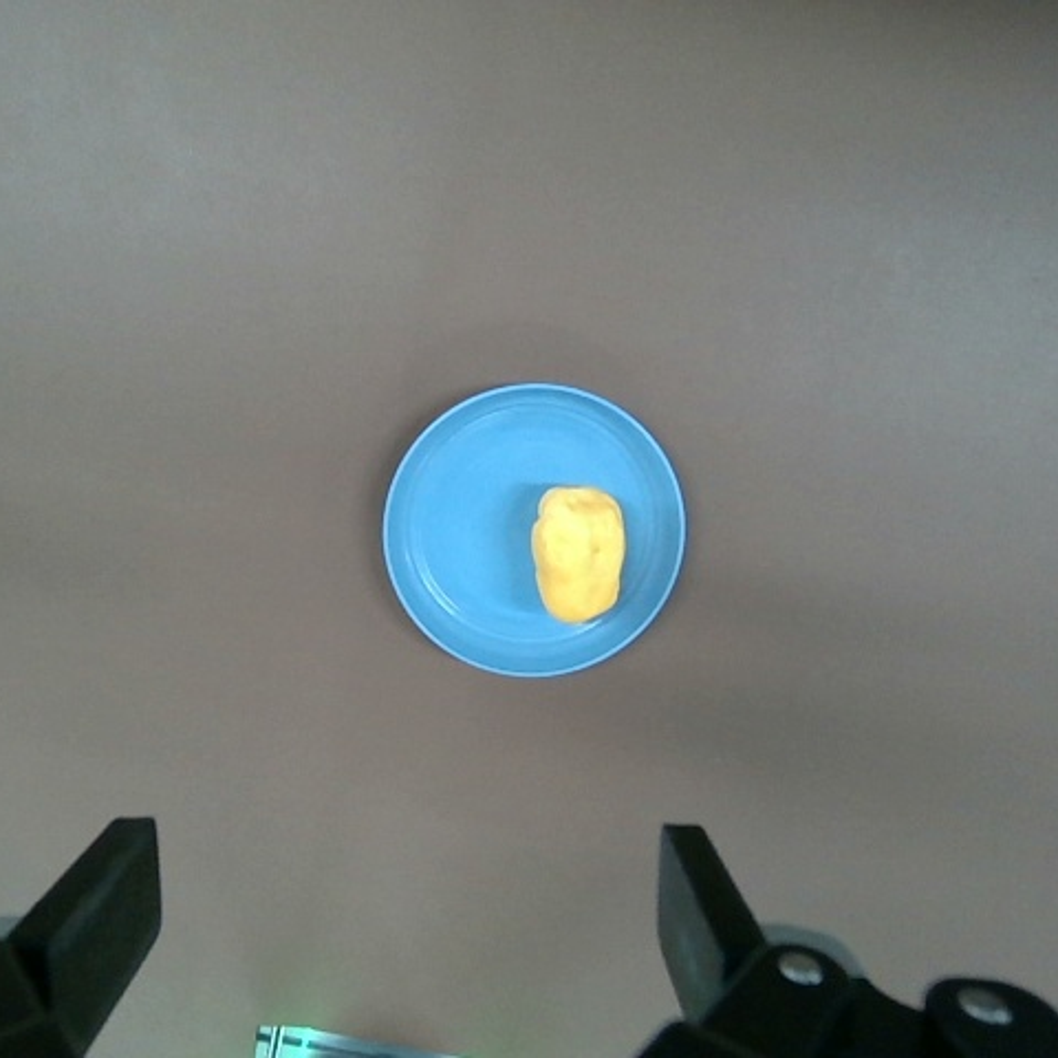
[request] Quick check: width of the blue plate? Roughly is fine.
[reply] Approx. 20 cm.
